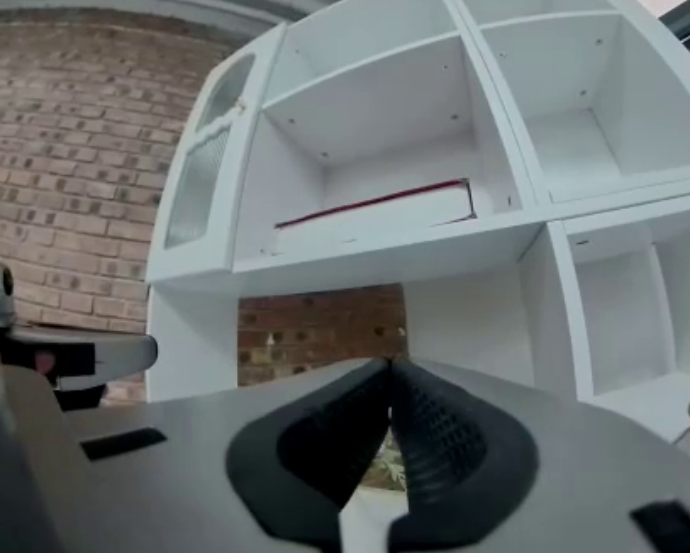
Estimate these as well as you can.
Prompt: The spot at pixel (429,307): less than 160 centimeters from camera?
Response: Yep.

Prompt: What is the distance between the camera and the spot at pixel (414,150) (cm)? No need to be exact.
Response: 55 centimeters.

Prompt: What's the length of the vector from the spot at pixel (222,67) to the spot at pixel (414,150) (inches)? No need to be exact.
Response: 26 inches.

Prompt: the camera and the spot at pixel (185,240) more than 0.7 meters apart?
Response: Nope.

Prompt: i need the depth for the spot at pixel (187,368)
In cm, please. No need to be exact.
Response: 58 centimeters.

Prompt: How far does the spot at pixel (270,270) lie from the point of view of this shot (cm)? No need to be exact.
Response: 39 centimeters.

